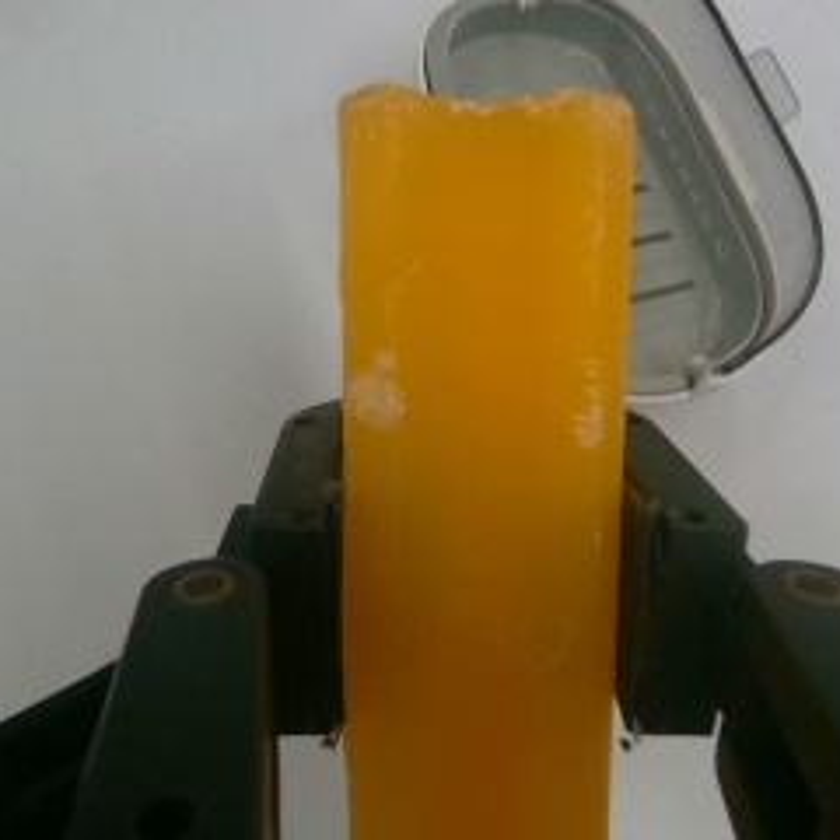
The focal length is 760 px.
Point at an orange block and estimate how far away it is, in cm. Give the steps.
Pixel: (484, 183)
Endpoints: (344, 463), (621, 463)
Span in the image = 621 - 344 = 277 px
True span ≈ 2.9 cm
Distance from the camera = focal length · true span / span in the image = 760 · 2.9 / 277 = 8.0 cm
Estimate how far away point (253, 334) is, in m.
0.24
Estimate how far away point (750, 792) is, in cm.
6.8
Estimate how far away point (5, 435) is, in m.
0.23
